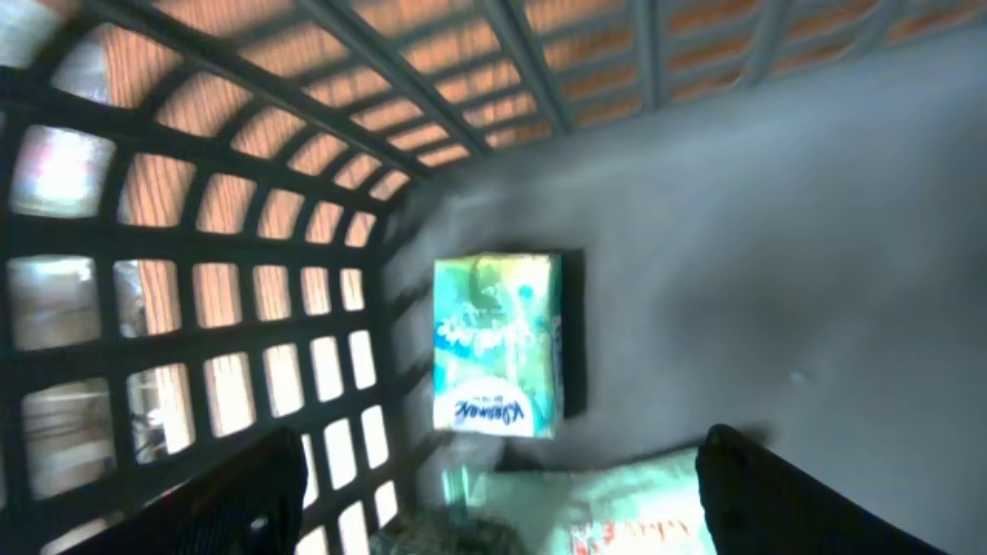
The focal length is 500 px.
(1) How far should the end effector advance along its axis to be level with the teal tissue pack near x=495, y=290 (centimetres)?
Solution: 11.2
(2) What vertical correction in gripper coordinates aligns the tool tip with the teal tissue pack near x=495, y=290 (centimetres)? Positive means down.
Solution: 2.3
